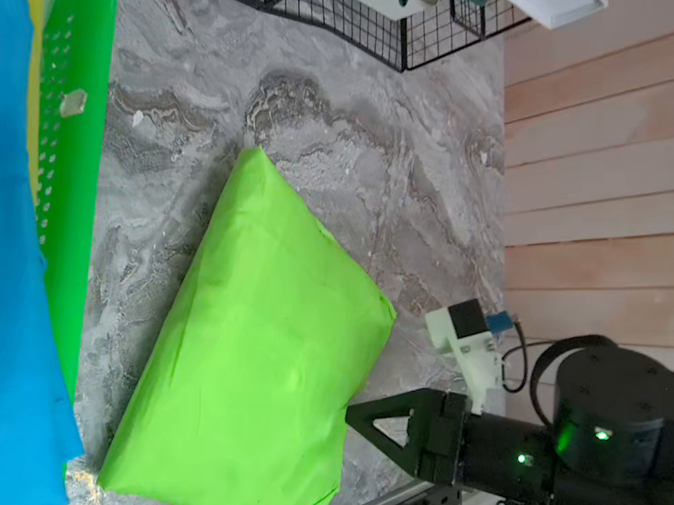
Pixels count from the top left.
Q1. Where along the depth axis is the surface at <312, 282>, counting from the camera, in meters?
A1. I'd say 0.393 meters.

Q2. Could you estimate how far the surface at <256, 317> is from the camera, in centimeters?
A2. Close to 34.1 centimeters.

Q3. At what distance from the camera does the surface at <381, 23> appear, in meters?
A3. Maybe 0.547 meters.

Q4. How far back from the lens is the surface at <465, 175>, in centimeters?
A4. Depth: 68.8 centimeters.

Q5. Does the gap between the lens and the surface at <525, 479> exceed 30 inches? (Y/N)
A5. N

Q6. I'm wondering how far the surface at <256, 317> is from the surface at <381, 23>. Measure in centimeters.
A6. Roughly 35.8 centimeters.

